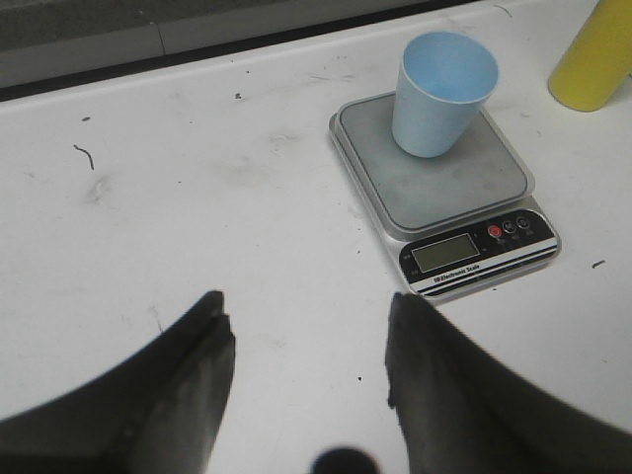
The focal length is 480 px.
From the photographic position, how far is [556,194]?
0.466m

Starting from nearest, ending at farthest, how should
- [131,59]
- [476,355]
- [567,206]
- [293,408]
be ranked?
[476,355], [293,408], [567,206], [131,59]

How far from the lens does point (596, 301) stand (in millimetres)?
412

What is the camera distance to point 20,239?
40.0cm

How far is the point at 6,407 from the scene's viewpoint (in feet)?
1.103

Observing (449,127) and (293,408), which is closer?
(293,408)

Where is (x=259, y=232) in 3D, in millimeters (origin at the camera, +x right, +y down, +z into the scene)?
(-50, 15, 421)

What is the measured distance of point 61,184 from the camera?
0.430 metres

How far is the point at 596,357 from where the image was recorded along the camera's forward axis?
387 millimetres

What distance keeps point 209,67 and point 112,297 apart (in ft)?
0.860

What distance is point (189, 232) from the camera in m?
0.416

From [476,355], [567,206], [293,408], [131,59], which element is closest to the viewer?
[476,355]

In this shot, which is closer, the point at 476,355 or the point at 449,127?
the point at 476,355

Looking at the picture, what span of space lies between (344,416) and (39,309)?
24.4 centimetres

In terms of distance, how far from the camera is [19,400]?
339mm

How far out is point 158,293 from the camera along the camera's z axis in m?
0.386

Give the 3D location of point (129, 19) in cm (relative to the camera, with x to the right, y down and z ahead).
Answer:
(-17.1, -17.9, 44.7)

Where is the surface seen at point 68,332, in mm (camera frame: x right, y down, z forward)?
(-186, 88, 366)

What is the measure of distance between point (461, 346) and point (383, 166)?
1.105 ft

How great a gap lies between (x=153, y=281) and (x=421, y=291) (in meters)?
0.214

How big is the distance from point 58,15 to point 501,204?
411mm

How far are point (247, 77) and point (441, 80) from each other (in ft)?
0.686

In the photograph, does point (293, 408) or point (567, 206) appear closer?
point (293, 408)
